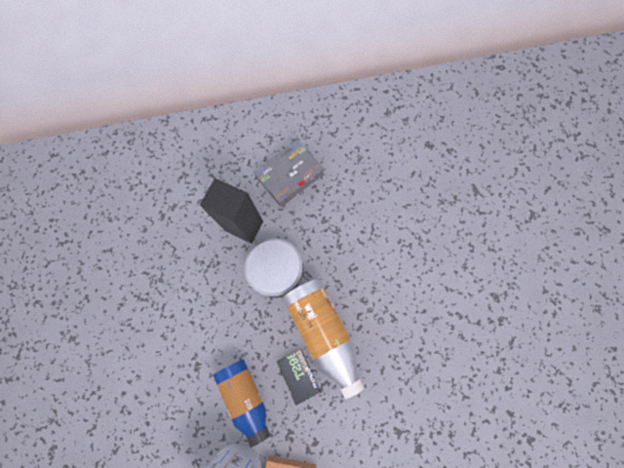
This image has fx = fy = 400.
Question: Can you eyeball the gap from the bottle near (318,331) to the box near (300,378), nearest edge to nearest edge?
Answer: 0.6 inches.

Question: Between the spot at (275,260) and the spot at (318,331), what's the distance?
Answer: 4.7 inches.

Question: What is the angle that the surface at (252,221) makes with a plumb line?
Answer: 0°.

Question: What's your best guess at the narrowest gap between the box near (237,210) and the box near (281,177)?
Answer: 1.4 inches.

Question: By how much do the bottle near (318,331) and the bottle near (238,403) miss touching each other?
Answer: 3.4 inches.

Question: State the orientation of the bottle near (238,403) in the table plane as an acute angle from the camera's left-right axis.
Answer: 63°.

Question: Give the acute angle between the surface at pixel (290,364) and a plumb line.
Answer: 90°.

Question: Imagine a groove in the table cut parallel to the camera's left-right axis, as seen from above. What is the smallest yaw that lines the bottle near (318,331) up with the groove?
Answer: 62°.

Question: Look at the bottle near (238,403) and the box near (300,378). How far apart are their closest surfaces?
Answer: 1.5 inches.

